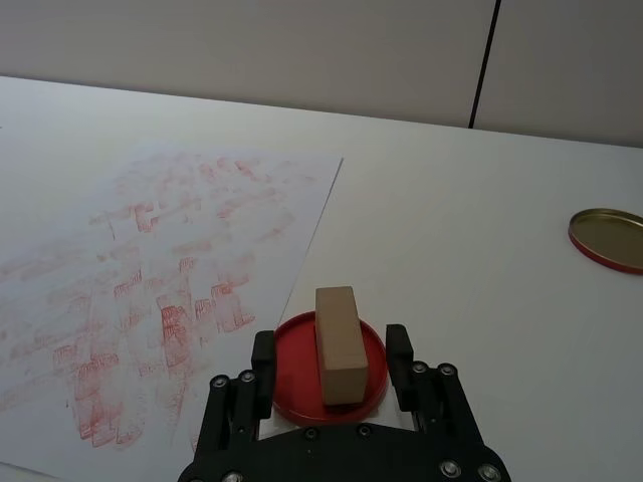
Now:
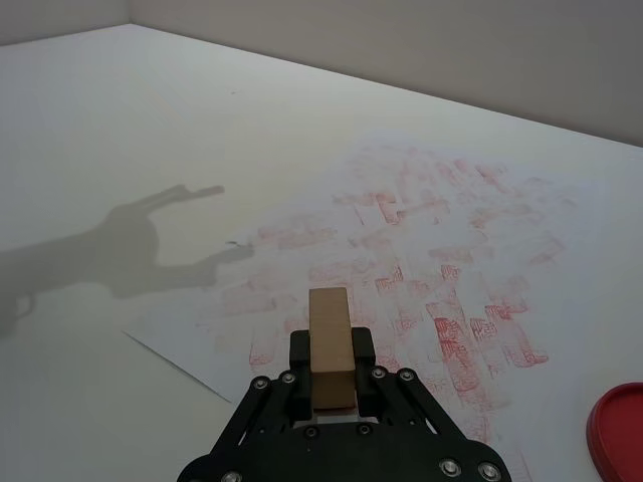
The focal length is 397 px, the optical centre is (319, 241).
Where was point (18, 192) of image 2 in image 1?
out of view
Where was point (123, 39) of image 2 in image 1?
out of view
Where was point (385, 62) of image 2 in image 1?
[164, 75]
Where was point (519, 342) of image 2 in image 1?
[233, 311]
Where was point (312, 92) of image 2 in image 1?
[94, 115]
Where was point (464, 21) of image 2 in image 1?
[216, 29]
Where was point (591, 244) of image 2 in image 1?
[317, 211]
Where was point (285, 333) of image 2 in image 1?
[10, 360]
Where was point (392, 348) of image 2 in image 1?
[115, 345]
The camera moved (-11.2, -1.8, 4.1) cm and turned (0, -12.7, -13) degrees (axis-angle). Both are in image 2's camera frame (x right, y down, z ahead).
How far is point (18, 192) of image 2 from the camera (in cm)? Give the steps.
Match in image 1: out of view, so can't triangulate
Depth by eye ≈ 30.4 cm
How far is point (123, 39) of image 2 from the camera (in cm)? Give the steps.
Match in image 1: out of view, so can't triangulate
Depth by eye ≈ 65.4 cm
